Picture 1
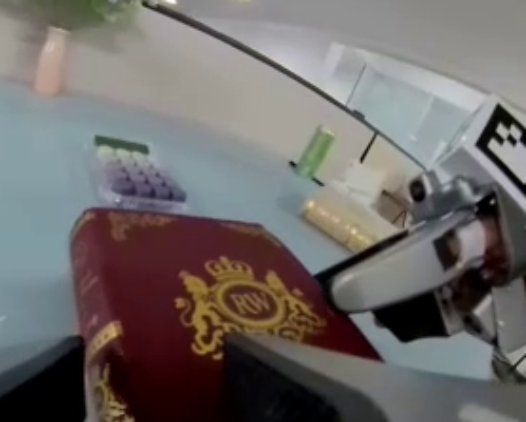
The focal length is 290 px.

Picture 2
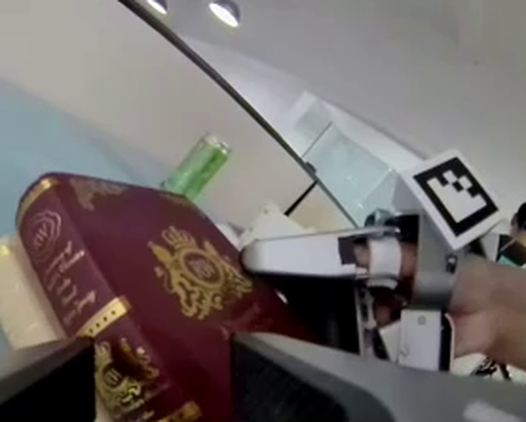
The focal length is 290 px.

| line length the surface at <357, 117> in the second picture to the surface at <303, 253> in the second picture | 393 centimetres. |
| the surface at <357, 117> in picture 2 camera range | 374 centimetres. |
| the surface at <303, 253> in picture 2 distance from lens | 21 centimetres. |
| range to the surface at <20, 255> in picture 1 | 14 centimetres. |
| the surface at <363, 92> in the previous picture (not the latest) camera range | 541 centimetres. |
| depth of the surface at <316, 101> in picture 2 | 423 centimetres. |
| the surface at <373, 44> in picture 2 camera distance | 355 centimetres. |
